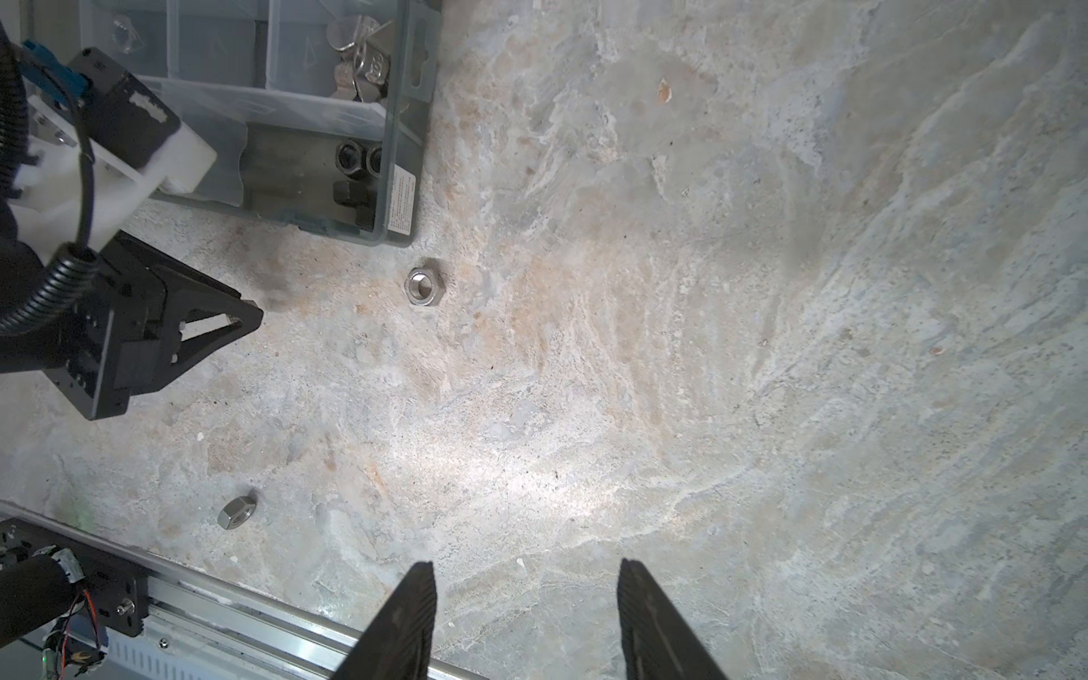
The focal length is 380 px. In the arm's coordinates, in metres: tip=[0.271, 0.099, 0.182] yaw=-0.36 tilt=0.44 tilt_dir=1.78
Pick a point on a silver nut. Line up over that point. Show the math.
Silver nut: pixel (239, 508)
Spot straight below the gripper: (582, 420)
Gap right in the image ≈ -0.286 m
Gap up in the image ≈ -0.082 m
Image right, in the arm's axes = (cos(yaw), sin(yaw)) = (cos(-0.36), sin(-0.36)) = (0.936, -0.352)
Image up, in the arm's axes = (-sin(yaw), cos(yaw)) = (0.352, 0.936)
Move = gap right * image right + gap up * image up = -0.286 * (0.936, -0.352) + (-0.082) * (0.352, 0.936) = (-0.297, 0.024) m
New position = tip + move = (0.271, 0.099) + (-0.297, 0.024) = (-0.026, 0.123) m
Length of the move = sqrt((-0.297)^2 + 0.024^2) = 0.298 m
Already lined up (within 0.02 m)? 0.298 >= 0.02, so no
